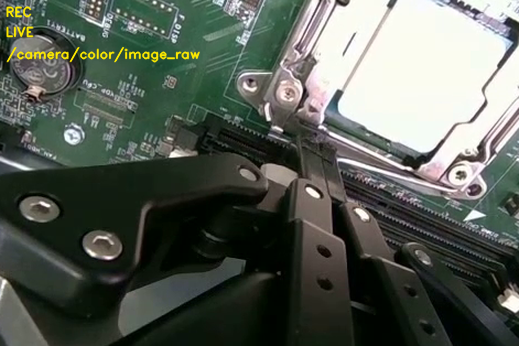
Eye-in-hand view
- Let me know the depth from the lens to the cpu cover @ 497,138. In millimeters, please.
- Approximately 151 mm.
